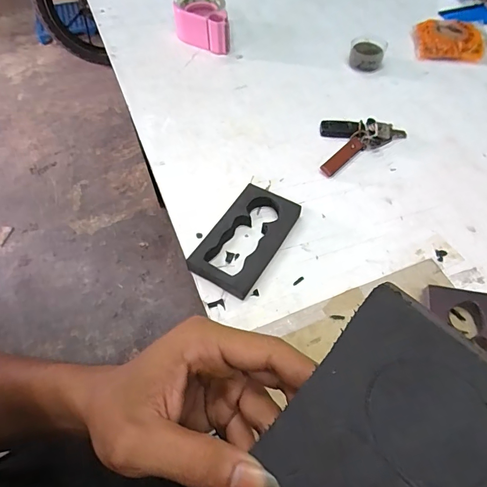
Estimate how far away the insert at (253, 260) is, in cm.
48.1
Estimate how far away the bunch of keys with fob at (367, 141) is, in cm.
57.7
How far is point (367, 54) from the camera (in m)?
0.672
